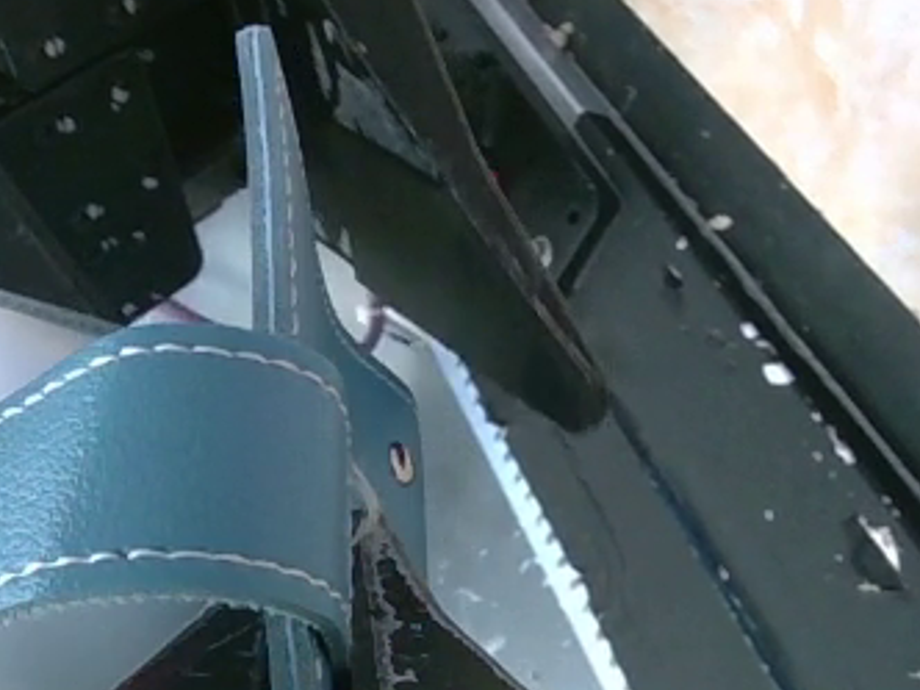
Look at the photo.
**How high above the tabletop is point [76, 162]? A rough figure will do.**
24 centimetres

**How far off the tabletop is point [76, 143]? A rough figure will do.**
24 centimetres

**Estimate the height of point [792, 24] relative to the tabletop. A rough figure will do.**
0 centimetres

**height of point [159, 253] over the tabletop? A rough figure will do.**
22 centimetres

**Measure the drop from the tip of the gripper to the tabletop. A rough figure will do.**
22 centimetres

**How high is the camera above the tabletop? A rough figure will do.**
29 centimetres

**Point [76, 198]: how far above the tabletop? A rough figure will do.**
24 centimetres

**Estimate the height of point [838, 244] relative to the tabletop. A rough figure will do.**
0 centimetres

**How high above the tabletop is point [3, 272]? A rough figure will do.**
25 centimetres

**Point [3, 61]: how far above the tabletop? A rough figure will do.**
25 centimetres

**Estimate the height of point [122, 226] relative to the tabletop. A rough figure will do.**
23 centimetres

